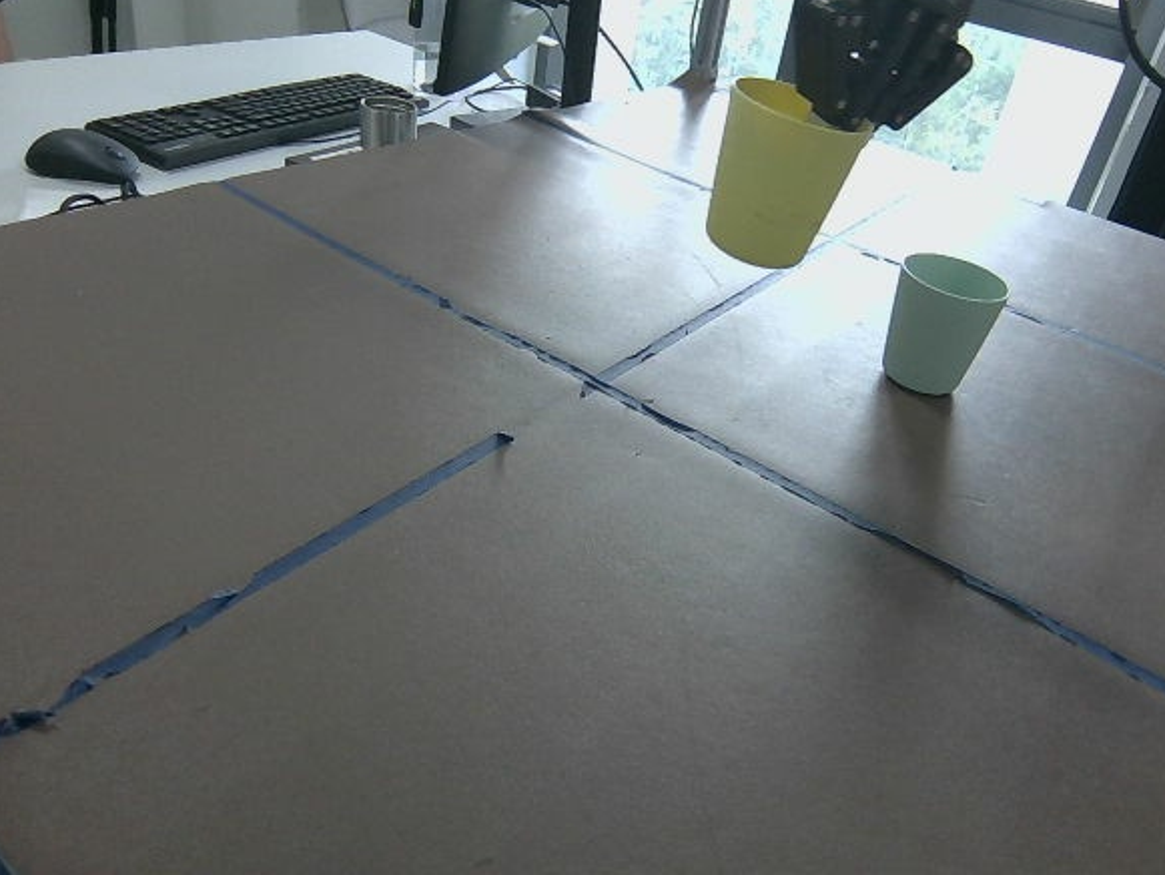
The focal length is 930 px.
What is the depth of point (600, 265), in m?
0.766
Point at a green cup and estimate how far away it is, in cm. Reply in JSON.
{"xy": [947, 302], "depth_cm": 62.6}
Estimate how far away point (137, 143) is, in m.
0.994
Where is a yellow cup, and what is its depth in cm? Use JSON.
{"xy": [783, 171], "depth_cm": 57.0}
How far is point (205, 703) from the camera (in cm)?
36.3
